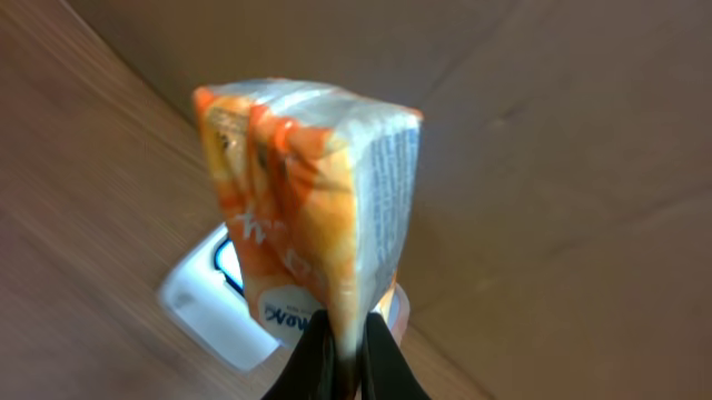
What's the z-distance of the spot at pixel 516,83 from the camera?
approximately 8.1 inches

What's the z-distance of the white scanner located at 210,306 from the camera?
approximately 9.8 inches

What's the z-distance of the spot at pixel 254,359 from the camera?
approximately 10.1 inches

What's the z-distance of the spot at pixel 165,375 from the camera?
approximately 10.2 inches

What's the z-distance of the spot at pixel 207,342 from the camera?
approximately 11.0 inches

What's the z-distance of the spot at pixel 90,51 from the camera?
approximately 14.1 inches

